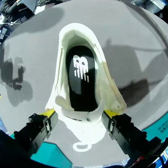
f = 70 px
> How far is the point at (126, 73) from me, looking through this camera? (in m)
0.19
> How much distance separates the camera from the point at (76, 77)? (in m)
0.16
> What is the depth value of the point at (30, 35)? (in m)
0.18
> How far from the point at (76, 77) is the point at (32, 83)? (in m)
0.17
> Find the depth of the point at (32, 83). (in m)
0.21
